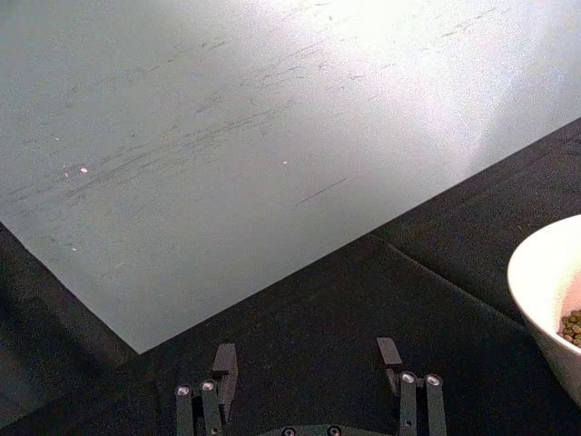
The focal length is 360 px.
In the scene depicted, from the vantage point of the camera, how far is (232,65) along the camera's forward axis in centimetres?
62.0

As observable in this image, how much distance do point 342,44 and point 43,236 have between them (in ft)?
2.083

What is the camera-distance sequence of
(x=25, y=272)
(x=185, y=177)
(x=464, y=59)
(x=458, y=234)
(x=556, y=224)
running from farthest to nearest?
(x=464, y=59) > (x=185, y=177) > (x=25, y=272) > (x=458, y=234) > (x=556, y=224)

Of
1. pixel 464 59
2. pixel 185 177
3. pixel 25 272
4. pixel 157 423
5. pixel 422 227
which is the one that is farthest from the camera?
pixel 464 59

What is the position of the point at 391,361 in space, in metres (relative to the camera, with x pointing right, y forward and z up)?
(0.045, 0.162, -0.068)

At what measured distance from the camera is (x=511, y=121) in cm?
86.3

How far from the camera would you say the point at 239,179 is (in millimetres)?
683

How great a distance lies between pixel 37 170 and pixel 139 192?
6.14 inches

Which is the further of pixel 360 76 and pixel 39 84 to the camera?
pixel 360 76

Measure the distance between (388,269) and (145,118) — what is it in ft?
1.534

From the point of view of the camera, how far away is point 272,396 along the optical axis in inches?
11.64

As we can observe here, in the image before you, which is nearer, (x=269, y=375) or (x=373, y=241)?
(x=269, y=375)

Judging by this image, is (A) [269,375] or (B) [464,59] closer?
(A) [269,375]

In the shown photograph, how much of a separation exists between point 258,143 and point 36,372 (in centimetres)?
51.6

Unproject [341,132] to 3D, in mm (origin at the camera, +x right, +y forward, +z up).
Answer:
(101, 724, 163)

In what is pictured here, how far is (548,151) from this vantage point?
46.0 cm

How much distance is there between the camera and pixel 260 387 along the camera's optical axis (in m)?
0.308

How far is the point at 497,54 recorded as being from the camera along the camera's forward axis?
2.588 ft

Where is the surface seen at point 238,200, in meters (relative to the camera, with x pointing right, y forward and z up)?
(-0.104, 0.695, 0.024)

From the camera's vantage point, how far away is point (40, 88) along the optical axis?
0.543 m

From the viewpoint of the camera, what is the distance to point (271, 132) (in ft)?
2.219

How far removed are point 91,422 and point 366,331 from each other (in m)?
0.279

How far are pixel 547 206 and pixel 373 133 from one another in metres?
0.419
